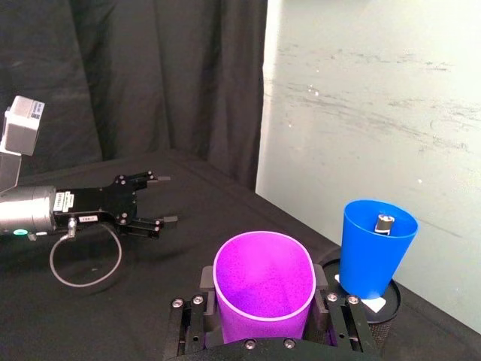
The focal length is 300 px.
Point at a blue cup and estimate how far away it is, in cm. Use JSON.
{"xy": [371, 255], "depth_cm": 25.4}
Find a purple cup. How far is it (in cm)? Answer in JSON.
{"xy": [264, 278], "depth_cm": 17.1}
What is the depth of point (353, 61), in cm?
71.4
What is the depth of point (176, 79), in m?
0.825
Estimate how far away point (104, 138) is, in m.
0.792
